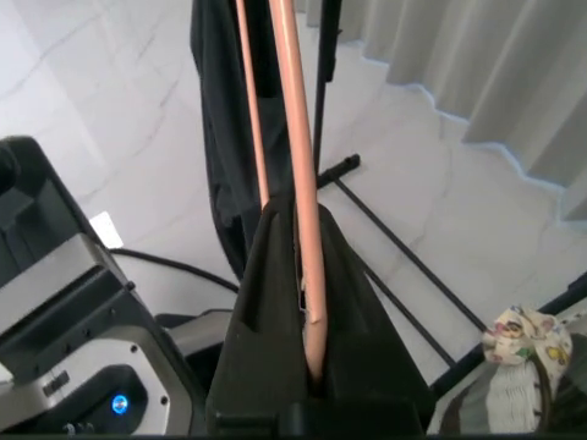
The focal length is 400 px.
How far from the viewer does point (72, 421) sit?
0.347m

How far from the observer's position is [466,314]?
46.13 inches

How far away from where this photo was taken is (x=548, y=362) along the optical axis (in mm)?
612

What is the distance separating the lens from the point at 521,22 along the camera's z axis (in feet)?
3.922

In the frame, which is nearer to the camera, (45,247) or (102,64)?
(45,247)

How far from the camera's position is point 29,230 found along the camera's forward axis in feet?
1.439

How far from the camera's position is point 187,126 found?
1556mm

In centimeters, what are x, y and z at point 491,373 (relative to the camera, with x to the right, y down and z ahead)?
(39.2, 30.7, 81.9)

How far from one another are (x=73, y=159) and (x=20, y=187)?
1.125 metres

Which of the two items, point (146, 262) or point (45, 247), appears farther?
point (146, 262)

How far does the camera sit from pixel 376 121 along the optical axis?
159.6 cm

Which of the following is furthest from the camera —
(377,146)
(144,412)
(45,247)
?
(377,146)

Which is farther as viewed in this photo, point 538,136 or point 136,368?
point 538,136

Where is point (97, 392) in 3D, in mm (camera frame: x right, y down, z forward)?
(-186, 164, 356)

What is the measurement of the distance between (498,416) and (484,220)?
0.779 meters

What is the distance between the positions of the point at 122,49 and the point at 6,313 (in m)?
1.771

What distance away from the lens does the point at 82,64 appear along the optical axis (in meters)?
1.760

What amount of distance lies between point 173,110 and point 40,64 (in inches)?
30.19

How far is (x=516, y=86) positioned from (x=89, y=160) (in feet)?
4.970

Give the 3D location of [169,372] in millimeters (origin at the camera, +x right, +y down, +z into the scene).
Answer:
(-122, 149, 376)

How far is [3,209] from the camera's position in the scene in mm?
447

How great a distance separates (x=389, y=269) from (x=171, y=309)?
0.675m

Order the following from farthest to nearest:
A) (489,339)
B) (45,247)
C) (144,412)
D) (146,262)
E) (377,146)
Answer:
(377,146) → (146,262) → (489,339) → (45,247) → (144,412)
